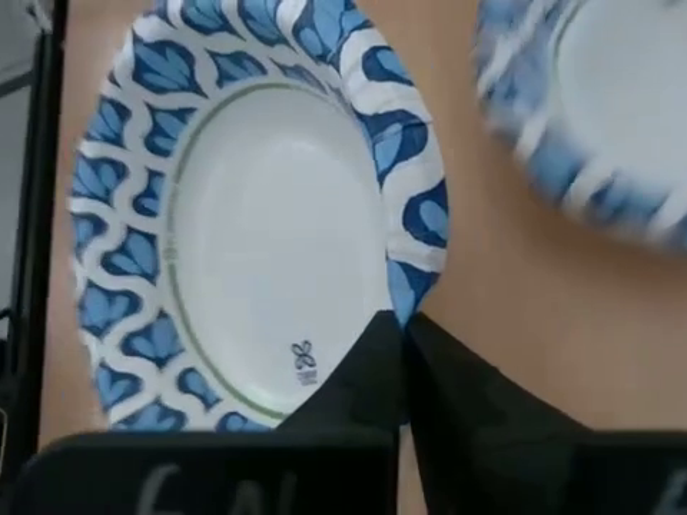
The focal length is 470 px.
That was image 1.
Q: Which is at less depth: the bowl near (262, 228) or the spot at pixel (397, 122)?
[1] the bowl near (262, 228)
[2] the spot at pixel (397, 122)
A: [2] the spot at pixel (397, 122)
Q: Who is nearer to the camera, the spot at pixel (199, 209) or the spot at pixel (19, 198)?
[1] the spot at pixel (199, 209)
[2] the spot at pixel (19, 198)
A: [1] the spot at pixel (199, 209)
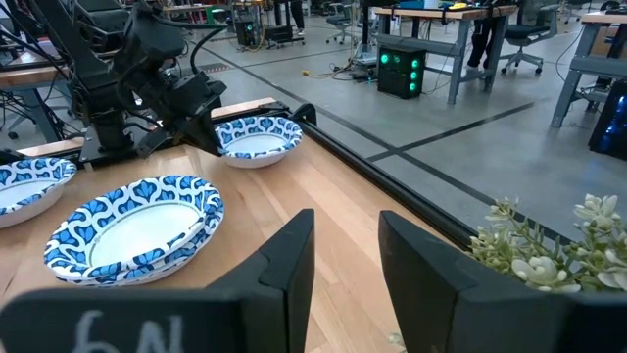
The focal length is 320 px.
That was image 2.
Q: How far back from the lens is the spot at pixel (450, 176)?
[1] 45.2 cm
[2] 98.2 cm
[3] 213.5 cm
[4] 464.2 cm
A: [3] 213.5 cm
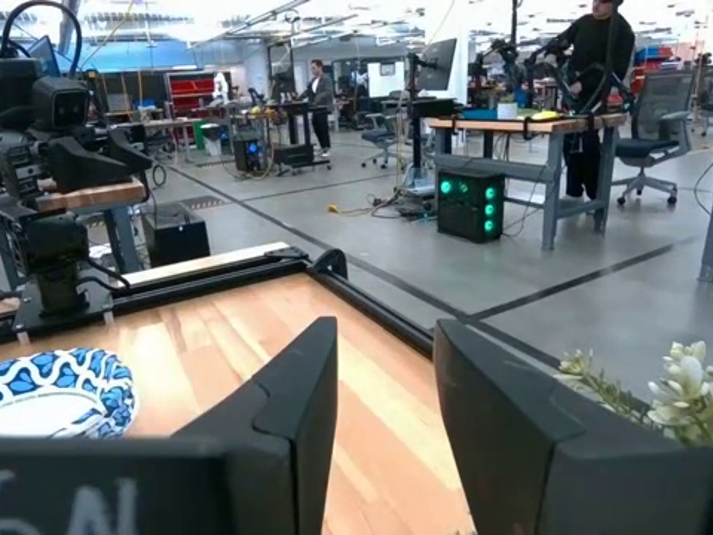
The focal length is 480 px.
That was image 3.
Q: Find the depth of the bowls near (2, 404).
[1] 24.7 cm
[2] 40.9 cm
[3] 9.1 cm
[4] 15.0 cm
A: [2] 40.9 cm
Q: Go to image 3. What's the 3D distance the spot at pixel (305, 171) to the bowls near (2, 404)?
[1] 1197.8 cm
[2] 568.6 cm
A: [2] 568.6 cm
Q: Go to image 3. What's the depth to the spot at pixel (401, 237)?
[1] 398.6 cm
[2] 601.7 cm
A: [1] 398.6 cm
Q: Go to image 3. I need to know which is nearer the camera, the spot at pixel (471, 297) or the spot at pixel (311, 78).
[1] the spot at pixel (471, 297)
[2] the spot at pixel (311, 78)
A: [1] the spot at pixel (471, 297)
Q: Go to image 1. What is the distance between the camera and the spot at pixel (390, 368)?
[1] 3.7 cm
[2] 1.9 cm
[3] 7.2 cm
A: [3] 7.2 cm
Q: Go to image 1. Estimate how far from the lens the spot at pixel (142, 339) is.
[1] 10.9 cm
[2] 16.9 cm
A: [2] 16.9 cm
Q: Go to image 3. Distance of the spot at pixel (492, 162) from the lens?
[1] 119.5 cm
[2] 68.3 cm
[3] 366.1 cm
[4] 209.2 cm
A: [3] 366.1 cm
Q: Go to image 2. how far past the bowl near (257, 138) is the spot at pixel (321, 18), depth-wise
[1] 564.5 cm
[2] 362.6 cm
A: [1] 564.5 cm
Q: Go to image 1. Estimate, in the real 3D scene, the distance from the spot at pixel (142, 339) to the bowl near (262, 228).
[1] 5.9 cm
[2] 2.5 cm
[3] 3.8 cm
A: [1] 5.9 cm
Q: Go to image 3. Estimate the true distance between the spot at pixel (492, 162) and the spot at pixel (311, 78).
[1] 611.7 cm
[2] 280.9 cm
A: [2] 280.9 cm
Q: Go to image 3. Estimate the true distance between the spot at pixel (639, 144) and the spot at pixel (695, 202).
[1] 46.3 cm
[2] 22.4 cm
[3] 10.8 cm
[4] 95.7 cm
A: [4] 95.7 cm
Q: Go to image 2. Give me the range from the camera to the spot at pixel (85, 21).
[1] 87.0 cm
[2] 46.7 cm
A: [2] 46.7 cm
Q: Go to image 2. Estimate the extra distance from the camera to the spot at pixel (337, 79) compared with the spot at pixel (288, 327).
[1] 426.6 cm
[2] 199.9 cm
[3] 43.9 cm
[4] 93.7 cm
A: [1] 426.6 cm
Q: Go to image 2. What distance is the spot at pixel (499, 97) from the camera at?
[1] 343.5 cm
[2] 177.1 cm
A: [1] 343.5 cm
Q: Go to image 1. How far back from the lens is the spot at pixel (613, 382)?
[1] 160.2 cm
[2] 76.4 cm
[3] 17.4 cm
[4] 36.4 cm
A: [3] 17.4 cm
